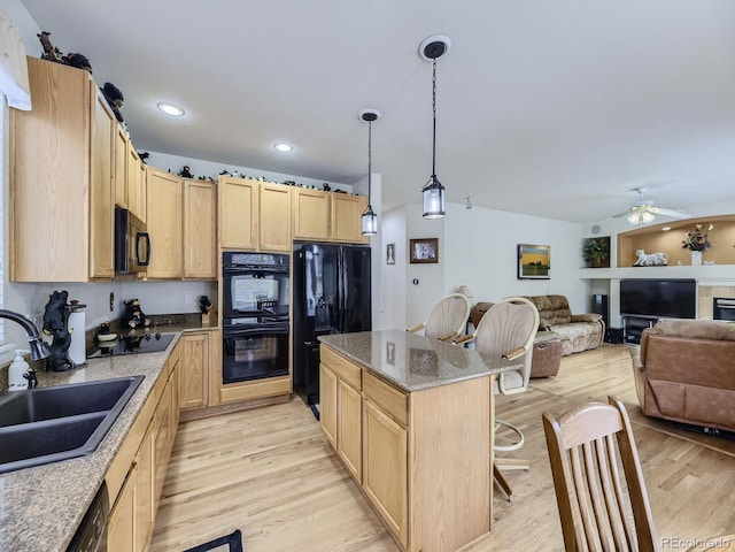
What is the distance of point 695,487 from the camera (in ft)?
6.80

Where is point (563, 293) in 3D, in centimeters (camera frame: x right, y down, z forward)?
(455, 41, 732)

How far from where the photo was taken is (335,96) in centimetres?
235

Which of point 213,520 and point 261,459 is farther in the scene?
point 261,459

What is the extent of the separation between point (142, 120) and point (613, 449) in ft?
11.9

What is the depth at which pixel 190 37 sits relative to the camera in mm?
1778

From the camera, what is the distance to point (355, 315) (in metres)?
3.65

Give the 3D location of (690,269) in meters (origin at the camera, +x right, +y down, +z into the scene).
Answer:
(6.19, -0.12, 6.03)

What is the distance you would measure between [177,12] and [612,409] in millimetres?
2518

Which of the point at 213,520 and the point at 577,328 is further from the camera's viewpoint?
the point at 577,328

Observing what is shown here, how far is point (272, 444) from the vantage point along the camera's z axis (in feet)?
8.52

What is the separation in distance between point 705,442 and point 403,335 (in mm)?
2680

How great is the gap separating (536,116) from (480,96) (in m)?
0.68

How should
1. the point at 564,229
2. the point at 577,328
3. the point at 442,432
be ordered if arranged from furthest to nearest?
the point at 564,229, the point at 577,328, the point at 442,432

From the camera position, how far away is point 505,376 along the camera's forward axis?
7.35 feet

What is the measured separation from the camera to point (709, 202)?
5.79 meters

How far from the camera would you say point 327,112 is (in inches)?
101

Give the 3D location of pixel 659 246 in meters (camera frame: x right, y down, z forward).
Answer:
(6.43, -0.64, 6.93)

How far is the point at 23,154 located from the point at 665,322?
4691 millimetres

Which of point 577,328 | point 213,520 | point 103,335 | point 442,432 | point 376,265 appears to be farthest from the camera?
point 577,328

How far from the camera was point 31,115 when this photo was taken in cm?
146

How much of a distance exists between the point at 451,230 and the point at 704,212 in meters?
4.77

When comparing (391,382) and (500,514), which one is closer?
(391,382)
